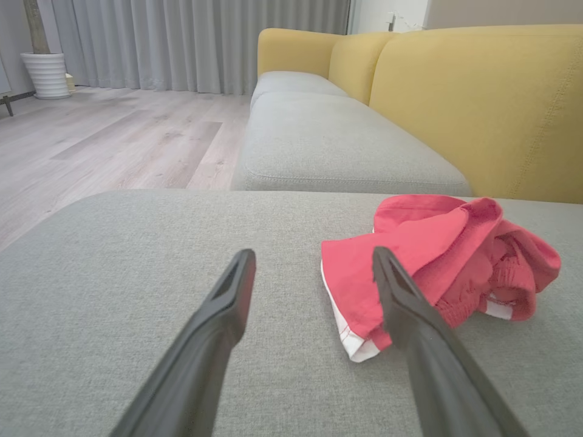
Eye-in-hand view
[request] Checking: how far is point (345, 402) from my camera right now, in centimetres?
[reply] Somewhere near 18.7 cm.
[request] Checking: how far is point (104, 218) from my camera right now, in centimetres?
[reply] Somewhere near 38.1 cm.
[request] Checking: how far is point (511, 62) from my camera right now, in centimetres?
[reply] Somewhere near 64.1 cm.
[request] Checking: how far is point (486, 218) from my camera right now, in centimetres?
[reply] Somewhere near 19.3 cm.
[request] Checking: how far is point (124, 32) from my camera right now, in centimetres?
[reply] Somewhere near 326.6 cm.
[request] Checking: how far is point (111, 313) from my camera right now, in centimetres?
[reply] Somewhere near 24.4 cm.
